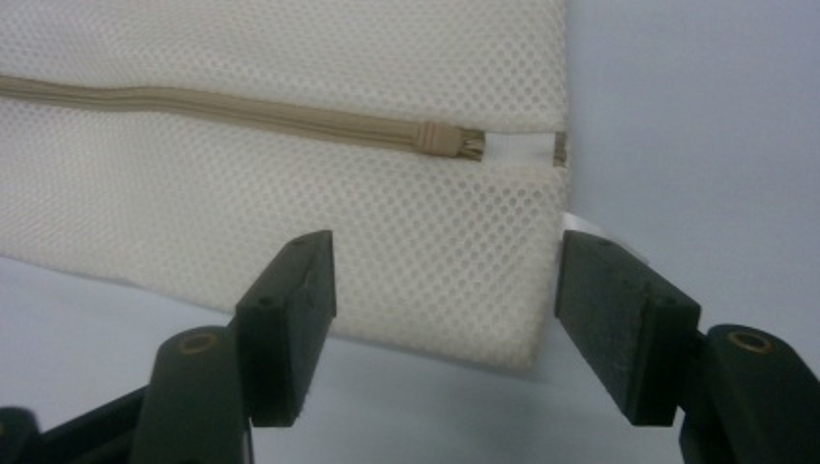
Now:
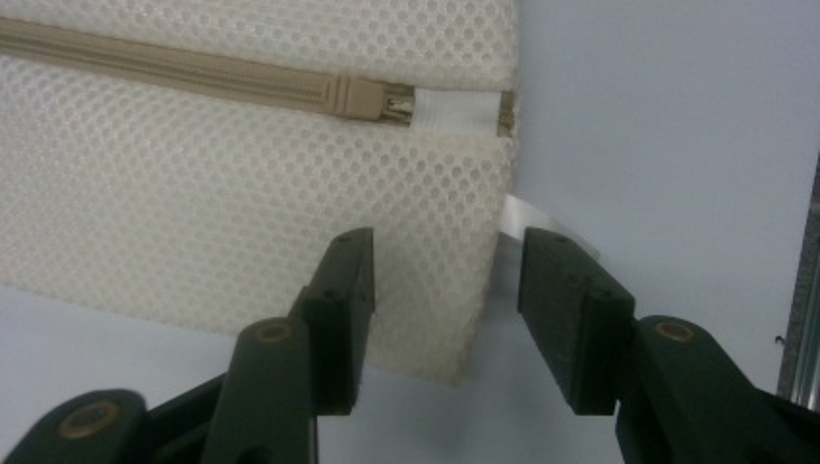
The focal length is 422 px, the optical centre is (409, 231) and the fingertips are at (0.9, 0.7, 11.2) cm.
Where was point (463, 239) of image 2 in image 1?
[529, 245]
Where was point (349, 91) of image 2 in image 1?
[434, 134]
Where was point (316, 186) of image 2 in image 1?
[406, 205]
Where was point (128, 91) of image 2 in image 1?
[262, 137]
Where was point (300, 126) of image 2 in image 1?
[395, 160]
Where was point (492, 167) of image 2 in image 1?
[550, 189]
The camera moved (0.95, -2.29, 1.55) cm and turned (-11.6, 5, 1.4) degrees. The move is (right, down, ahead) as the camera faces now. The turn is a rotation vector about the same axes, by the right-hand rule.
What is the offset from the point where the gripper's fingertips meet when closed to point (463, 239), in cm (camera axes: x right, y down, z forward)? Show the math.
Same point in image 1: (529, 245)
Lens distortion: small
With the camera's turn undone = (529, 245) rotated by (11.6, -5, -1.4) degrees = (491, 157)
Shift in y = 157 − 239 = -82 px
Pixels from centre = 157 − 231 = -74 px
Depth = (focal length × move down − pixels from centre × move ahead) / shift = (422 × (-2.29) − (-74) × 1.55) / (-82) = (-966.38 − (-114.7)) / (-82) = -851.68 / (-82) = 10.4 cm
Right of the camera = (x − centre x) × depth / focal length = (463 − 409) × 10.4 / 422 = 1.3 cm
Down from the camera = (y − centre y) × depth / focal length = (239 − 231) × 10.4 / 422 = 0.2 cm
From the fingertips = (right, down, depth) − fingertips = (1.3, 0.2, 10.4) − (0.9, 0.7, 11.2) = (0.4, -0.5, -0.8) cm
Between the fingers? yes
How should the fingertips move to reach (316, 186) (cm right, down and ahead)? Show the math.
Same point in image 1: (406, 205)
Lens distortion: small
With the camera's turn undone = (406, 205) rotated by (11.6, -5, -1.4) degrees = (366, 117)
Shift in y = 117 − 186 = -69 px
Pixels from centre = 117 − 231 = -114 px
Depth = (focal length × move down − pixels from centre × move ahead) / shift = (422 × (-2.29) − (-114) × 1.55) / (-69) = (-966.38 − (-176.7)) / (-69) = -789.68 / (-69) = 11.4 cm
Right of the camera = (x − centre x) × depth / focal length = (316 − 409) × 11.4 / 422 = -2.5 cm
Down from the camera = (y − centre y) × depth / focal length = (186 − 231) × 11.4 / 422 = -1.2 cm
From the fingertips = (right, down, depth) − fingertips = (-2.5, -1.2, 11.4) − (0.9, 0.7, 11.2) = (-3.4, -1.9, 0.2) cm
Between the fingers? maybe
